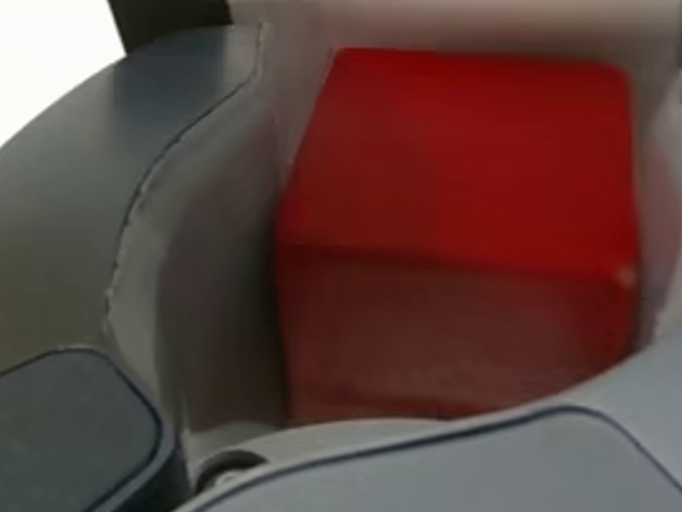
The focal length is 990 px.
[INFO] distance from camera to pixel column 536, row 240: 112 millimetres
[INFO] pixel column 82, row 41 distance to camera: 145 millimetres
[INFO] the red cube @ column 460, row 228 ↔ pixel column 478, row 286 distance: 7 millimetres
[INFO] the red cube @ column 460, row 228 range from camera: 113 millimetres
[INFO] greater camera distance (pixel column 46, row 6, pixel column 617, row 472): pixel column 46, row 6
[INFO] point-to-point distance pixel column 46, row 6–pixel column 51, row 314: 76 millimetres
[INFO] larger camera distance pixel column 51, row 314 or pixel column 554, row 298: pixel column 554, row 298
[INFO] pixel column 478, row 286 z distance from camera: 112 millimetres
